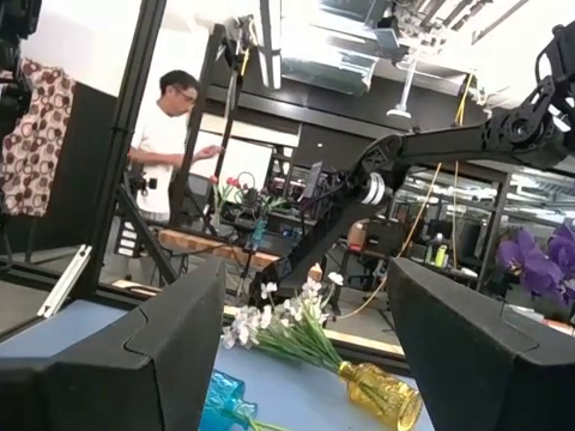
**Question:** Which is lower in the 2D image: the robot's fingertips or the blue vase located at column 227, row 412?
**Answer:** The blue vase located at column 227, row 412.

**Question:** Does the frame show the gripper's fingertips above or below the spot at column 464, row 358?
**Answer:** Above.

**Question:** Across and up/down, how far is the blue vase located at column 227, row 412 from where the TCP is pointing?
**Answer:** Left: 0.071 m and down: 0.311 m.

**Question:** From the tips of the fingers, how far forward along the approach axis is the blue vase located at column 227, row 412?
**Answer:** 0.237 m.

